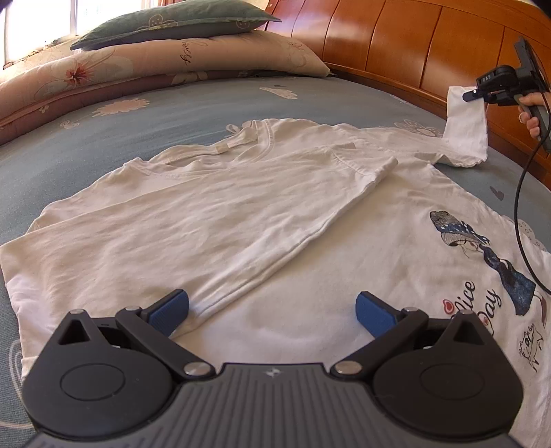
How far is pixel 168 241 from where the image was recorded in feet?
0.562

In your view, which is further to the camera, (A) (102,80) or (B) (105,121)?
(A) (102,80)

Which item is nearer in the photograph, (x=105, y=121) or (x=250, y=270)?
(x=250, y=270)

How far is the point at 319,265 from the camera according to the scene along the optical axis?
174 mm

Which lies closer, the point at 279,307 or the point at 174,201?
the point at 279,307

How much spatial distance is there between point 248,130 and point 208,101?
22.1 cm

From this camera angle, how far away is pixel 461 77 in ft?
1.823

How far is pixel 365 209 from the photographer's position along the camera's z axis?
0.224 metres

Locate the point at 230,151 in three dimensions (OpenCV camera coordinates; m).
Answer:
(-0.051, -0.098, 0.297)

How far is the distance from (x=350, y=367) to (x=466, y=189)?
364mm

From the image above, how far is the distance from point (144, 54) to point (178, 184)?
613 mm

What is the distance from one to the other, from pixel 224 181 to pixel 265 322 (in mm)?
146

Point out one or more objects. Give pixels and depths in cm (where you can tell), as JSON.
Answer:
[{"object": "wooden headboard", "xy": [395, 41], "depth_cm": 69.2}, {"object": "floral quilt", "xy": [155, 65], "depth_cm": 56.4}, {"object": "green pillow", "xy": [172, 20]}, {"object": "bed", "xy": [69, 145], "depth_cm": 31.1}, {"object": "blue dress", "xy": [488, 261], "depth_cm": 18.6}, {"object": "white T-shirt", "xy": [214, 214], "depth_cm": 20.1}]

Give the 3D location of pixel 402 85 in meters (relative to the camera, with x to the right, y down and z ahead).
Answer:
(0.476, -0.539, 0.740)

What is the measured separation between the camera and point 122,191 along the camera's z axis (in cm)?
22.0

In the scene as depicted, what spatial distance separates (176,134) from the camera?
335mm

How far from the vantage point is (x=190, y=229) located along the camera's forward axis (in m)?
0.182

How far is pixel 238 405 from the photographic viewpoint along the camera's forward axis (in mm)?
48
